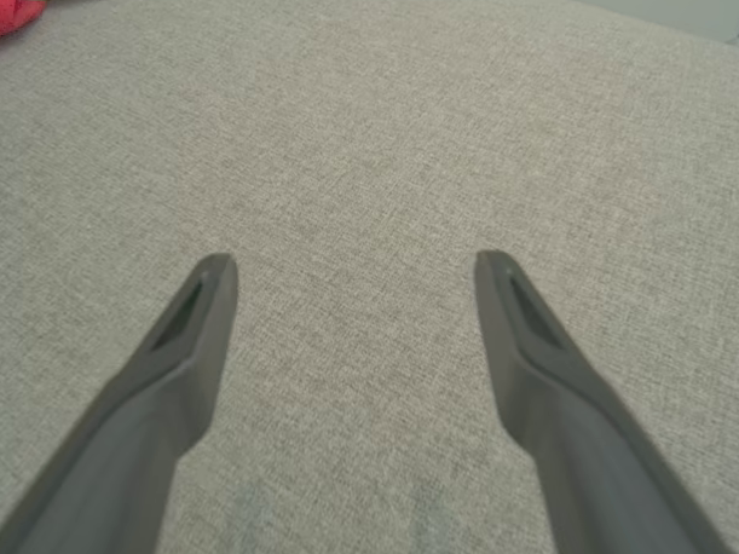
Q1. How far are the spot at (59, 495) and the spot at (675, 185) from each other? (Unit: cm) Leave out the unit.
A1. 24.6

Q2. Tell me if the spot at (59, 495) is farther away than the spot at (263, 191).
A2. No.

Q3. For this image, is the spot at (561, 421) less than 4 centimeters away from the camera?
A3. No.

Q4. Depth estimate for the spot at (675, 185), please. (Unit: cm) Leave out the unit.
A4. 24.4

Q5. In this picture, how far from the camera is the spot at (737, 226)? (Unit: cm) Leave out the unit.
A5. 23.1

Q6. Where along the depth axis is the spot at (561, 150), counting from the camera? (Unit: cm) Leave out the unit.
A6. 25.3

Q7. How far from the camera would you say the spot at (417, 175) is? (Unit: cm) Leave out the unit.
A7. 24.0

